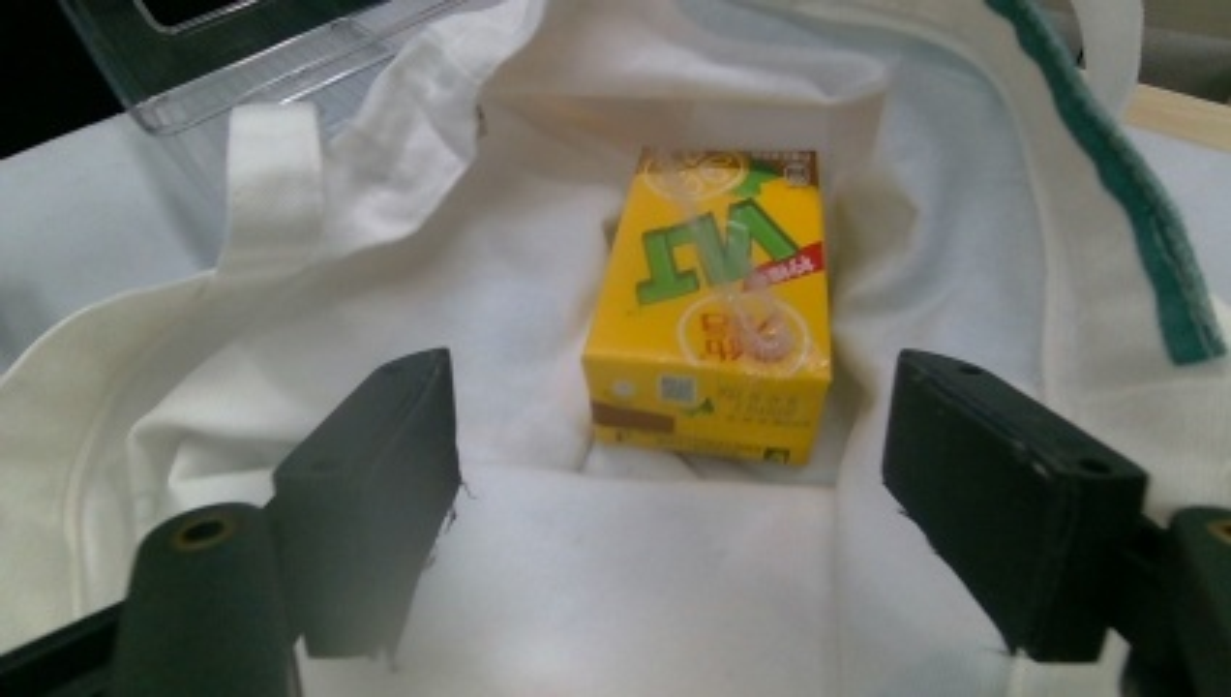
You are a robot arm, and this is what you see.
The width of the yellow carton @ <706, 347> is 6.3 centimetres.
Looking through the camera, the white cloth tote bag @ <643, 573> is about 15.5 centimetres away.
